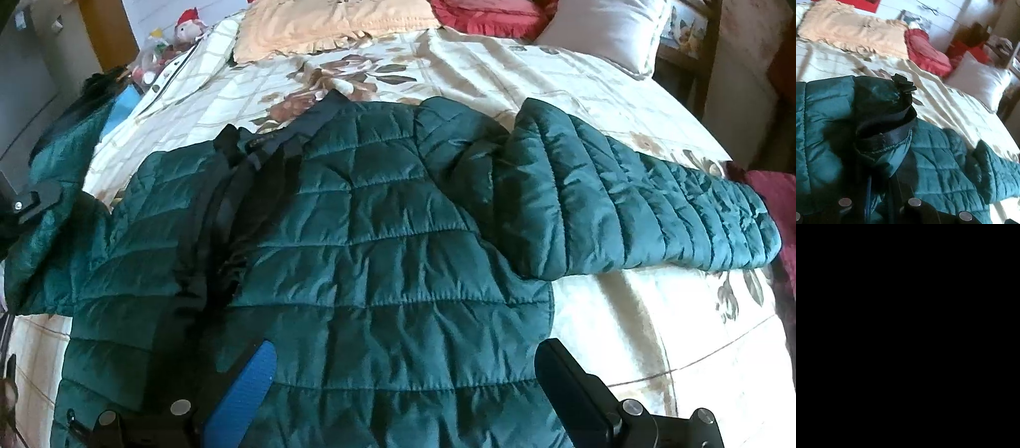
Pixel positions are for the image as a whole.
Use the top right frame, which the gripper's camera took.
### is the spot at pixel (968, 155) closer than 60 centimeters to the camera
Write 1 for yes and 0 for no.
1

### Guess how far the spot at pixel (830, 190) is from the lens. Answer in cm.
10.7 centimeters

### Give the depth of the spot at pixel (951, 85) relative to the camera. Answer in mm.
1013 millimeters

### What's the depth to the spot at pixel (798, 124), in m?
0.125 meters

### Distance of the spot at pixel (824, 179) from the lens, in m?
0.110 meters

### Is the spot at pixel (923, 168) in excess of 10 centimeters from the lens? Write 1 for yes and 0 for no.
1

